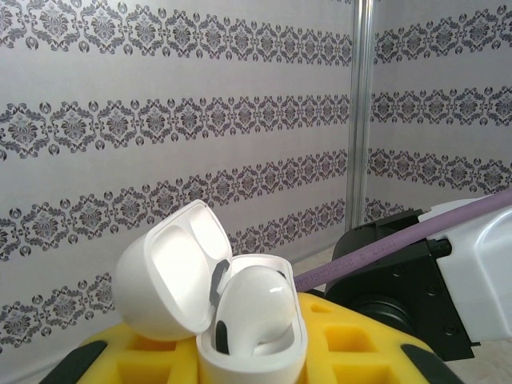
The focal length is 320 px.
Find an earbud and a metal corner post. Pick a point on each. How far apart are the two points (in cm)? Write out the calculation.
Earbud: at (257, 310), depth: about 5.9 cm
Metal corner post: at (353, 211), depth: about 85.7 cm
Difference across the image: about 27.9 cm
Depth difference = 85.7 - 5.9 = 79.8 cm
Straight-line distance = sqrt(difference across the image^2 + depth difference^2) = sqrt(27.9^2 + 79.8^2) = 84.5 cm
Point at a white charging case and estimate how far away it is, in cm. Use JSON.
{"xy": [171, 276], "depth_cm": 5.9}
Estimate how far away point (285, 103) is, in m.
0.664
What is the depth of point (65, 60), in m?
0.420
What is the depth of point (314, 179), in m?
0.765
